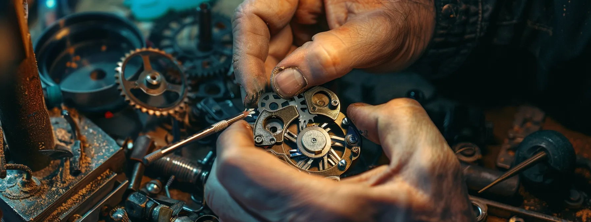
* **width of the brass-colored plate at x=277, y=113 (centimeters):** 1.8
* **the brass gear at x=153, y=82 aperture needed (centimeters):** 4.8
* **the large rusty gear at x=189, y=39 measured width (centimeters):** 5.8
* **the brass-colored plate at x=277, y=113 estimated length (centimeters):** 2.6
